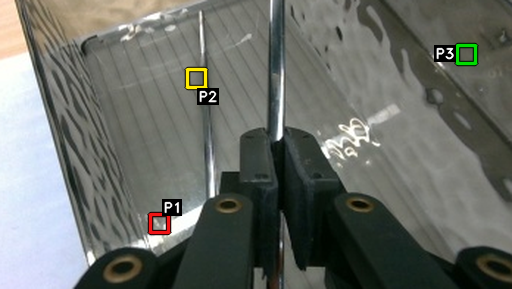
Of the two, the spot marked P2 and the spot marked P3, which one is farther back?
the spot marked P2
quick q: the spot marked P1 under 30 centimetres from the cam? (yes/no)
yes
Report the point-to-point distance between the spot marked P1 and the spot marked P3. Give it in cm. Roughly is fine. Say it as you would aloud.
nineteen centimetres
